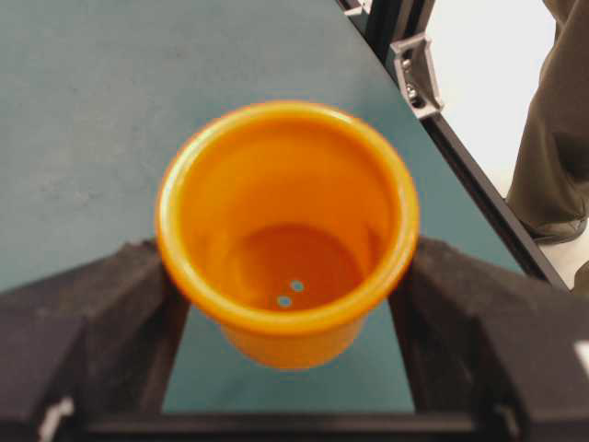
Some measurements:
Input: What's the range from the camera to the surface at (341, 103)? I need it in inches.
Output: Maybe 10.1 inches.
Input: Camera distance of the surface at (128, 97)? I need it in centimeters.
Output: Depth: 25.4 centimeters.
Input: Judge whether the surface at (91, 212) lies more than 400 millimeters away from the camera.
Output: no
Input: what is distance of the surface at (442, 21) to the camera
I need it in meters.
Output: Looks like 1.223 meters.
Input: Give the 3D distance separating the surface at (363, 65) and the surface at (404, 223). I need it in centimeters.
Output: Roughly 16.7 centimeters.
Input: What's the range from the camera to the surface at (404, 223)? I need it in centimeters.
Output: The depth is 12.0 centimeters.
